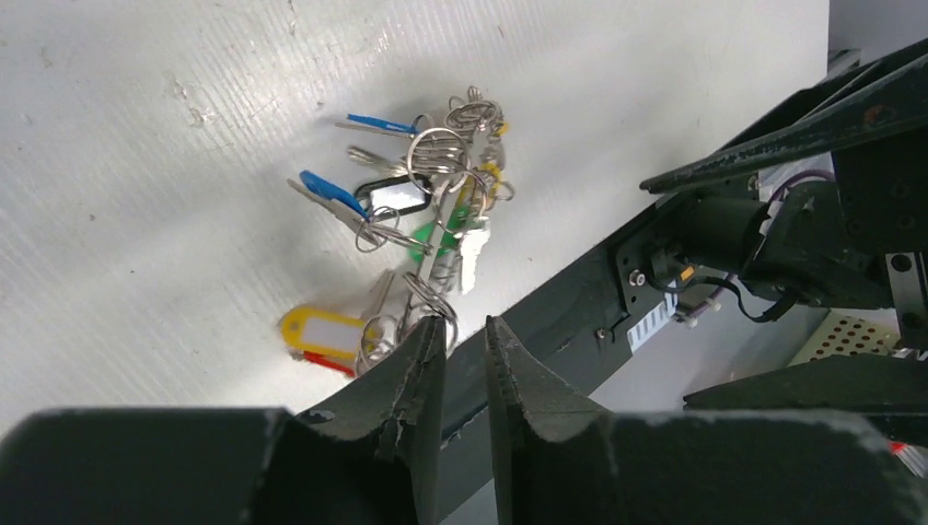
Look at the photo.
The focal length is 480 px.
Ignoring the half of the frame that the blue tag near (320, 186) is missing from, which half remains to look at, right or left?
left
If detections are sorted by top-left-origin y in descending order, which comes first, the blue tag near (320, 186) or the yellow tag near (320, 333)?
the yellow tag
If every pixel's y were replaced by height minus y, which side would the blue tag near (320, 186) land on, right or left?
left
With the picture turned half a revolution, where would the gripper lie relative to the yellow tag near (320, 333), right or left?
left
